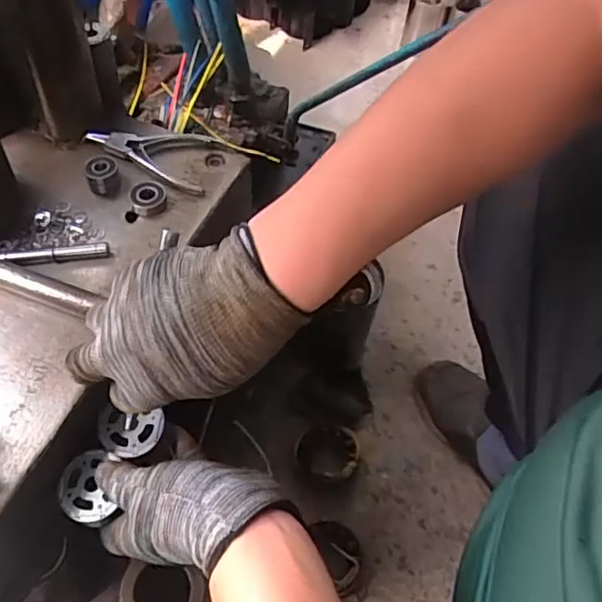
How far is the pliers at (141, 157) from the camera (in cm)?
60.0
